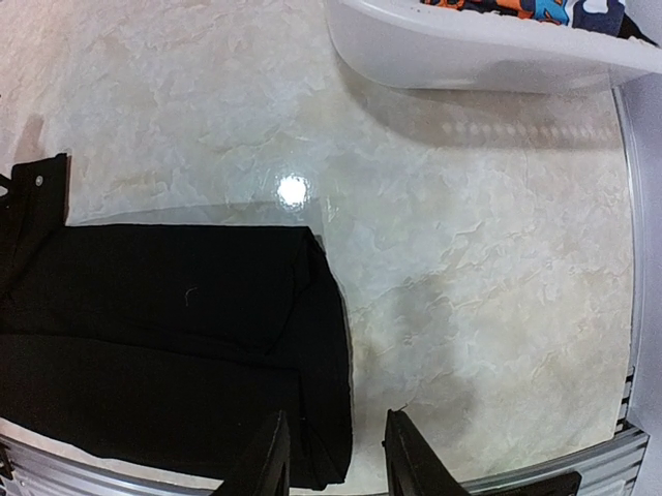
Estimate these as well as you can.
Q1. Can you measure the point at [233, 397] to the point at [278, 322], in cm? Return JSON.
A1. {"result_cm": 8.1}

Q2. Which is closer to where the photo was taken from, the point at [278, 322] or the point at [606, 45]? Return JSON.
A2. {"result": "point at [606, 45]"}

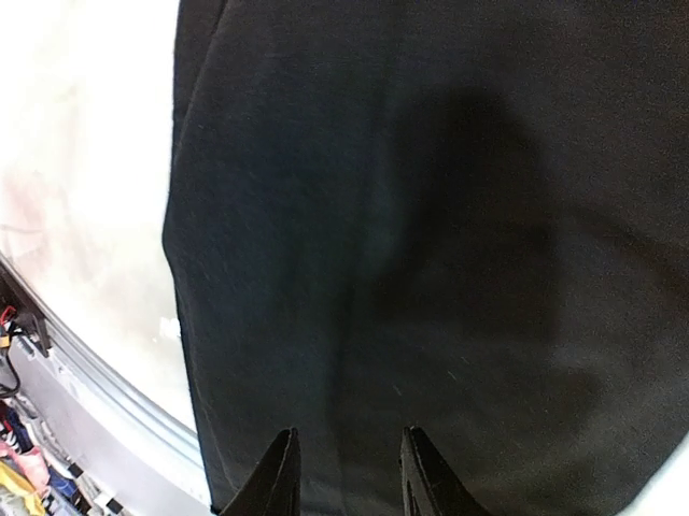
Q3. Can you measure the point at [279, 289] to the point at [408, 310], in cm? Return JSON.
A3. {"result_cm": 5.0}

Q4. Which is closer to where the photo was taken from, the point at [542, 220] or the point at [75, 45]? Return JSON.
A4. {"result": "point at [542, 220]"}

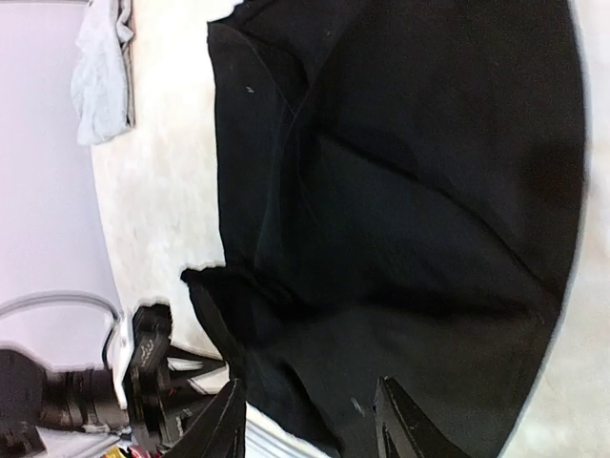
Q5. Can you measure the point at [268, 423] to the point at [512, 119], in cm? Return JSON.
A5. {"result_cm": 39.7}

Q6. Which is closer to where the photo was taken from, the point at [512, 119] or the point at [268, 423]? Return JSON.
A6. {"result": "point at [512, 119]"}

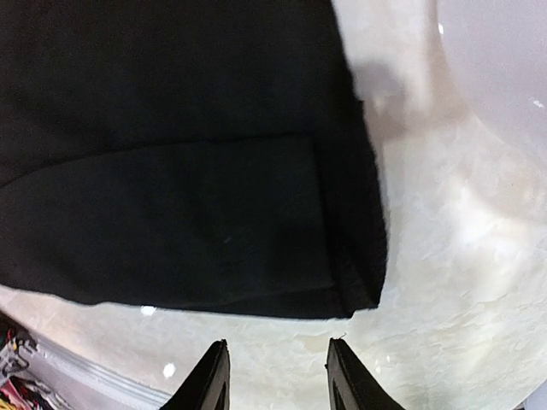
Q7. Can you measure the point at [158, 182] to the point at [420, 50], in cm? Return JSON.
A7. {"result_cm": 17.2}

Q8. Which is closer to where the photo was taken from, the point at [395, 220] or the point at [420, 50]? Return JSON.
A8. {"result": "point at [420, 50]"}

